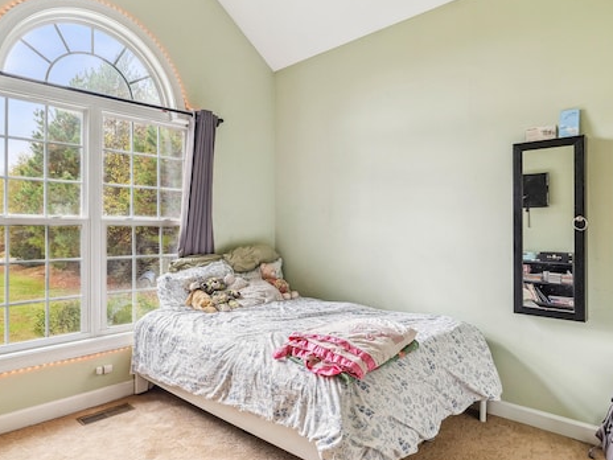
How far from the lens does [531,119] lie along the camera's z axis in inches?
102

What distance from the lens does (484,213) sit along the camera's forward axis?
9.08 ft

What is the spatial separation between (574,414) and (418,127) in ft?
6.74

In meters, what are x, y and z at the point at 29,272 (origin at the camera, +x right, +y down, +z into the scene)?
(-1.79, 0.28, 2.57)

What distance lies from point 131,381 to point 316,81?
9.52ft

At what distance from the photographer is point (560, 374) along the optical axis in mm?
2510

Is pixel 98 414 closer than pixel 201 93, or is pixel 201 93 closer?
pixel 98 414

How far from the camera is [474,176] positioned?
2.81 metres

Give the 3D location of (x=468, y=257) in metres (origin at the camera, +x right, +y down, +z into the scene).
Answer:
(1.09, 0.18, 2.83)

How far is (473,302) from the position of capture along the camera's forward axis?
281 cm

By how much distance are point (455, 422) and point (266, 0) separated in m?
3.46

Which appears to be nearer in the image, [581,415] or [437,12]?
[581,415]

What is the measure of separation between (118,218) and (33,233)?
0.55m

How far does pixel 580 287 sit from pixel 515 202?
1.93ft

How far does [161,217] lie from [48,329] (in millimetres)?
1127

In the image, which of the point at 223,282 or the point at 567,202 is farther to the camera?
the point at 223,282

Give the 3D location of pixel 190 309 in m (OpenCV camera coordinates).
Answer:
(-0.84, 0.58, 2.92)

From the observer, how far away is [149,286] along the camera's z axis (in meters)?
3.19

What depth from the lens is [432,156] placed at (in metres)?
3.00

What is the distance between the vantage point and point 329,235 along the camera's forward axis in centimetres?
363

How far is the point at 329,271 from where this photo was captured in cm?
362
